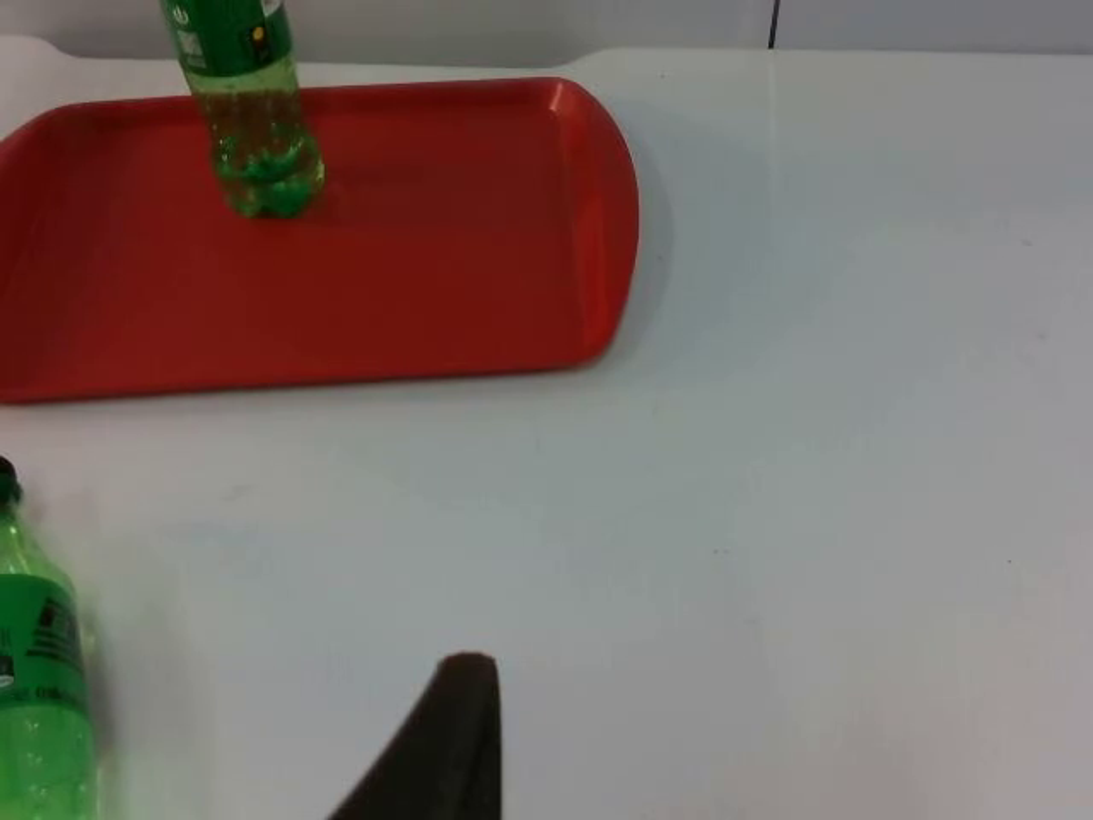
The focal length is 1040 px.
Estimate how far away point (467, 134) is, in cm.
66.5
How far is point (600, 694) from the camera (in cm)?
41.9
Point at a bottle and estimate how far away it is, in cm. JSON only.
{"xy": [233, 43], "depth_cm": 52.9}
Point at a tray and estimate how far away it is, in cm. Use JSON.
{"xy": [465, 243], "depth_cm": 59.7}
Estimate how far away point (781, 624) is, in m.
0.436
